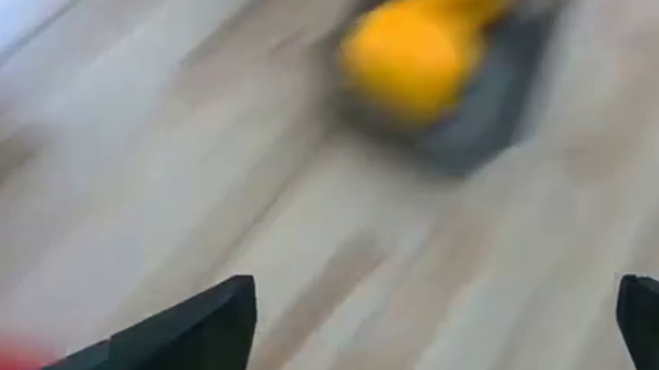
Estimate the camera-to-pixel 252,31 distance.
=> 15.8 in
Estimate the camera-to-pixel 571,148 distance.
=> 14.9 in
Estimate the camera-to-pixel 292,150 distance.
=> 14.6 in
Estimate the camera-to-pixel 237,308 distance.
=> 3.8 in
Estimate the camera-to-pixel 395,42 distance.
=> 12.6 in
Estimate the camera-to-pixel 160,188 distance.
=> 14.2 in
